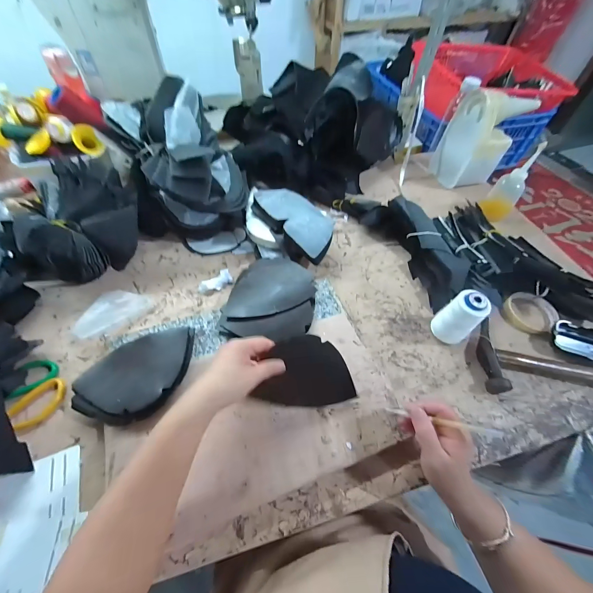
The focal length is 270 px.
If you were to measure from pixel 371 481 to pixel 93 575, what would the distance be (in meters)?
0.30

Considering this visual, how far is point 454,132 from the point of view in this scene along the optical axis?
0.68 meters

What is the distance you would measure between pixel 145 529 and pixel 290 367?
0.795 ft

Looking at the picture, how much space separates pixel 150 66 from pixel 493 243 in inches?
36.79

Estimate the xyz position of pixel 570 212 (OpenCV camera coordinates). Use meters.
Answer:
(1.673, -0.515, 1.672)

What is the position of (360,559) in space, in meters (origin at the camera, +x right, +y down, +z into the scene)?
(0.063, 0.262, 0.273)

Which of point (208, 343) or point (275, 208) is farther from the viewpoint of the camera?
point (275, 208)

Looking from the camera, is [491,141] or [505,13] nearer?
[491,141]

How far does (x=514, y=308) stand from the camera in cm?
51.5

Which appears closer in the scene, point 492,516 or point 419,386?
point 492,516

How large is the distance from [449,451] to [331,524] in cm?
20.2

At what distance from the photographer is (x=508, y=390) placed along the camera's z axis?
41.4 cm

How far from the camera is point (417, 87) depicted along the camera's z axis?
67.1 centimetres

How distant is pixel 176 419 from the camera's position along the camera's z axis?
0.29 meters

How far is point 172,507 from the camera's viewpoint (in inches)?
11.51

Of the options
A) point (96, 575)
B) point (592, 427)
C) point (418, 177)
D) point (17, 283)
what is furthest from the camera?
point (418, 177)

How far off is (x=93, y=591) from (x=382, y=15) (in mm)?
2398

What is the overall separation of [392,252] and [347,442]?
402mm

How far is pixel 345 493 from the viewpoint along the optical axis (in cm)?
35.8

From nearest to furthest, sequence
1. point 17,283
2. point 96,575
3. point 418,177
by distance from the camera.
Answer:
point 96,575 < point 17,283 < point 418,177

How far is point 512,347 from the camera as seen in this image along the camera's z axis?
1.584 feet

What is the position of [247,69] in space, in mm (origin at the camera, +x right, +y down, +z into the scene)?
(-147, -674, 815)

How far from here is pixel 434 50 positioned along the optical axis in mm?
616
